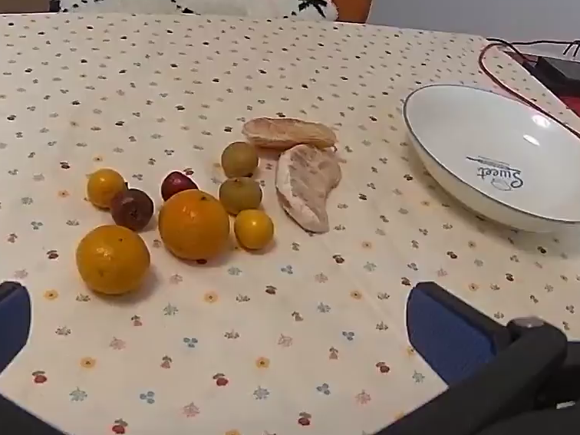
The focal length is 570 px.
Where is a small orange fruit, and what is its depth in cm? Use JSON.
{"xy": [192, 225], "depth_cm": 32.5}
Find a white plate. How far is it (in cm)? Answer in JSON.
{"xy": [495, 153], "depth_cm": 49.1}
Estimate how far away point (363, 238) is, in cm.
37.6
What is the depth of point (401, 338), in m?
0.306
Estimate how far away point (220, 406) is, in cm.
25.6
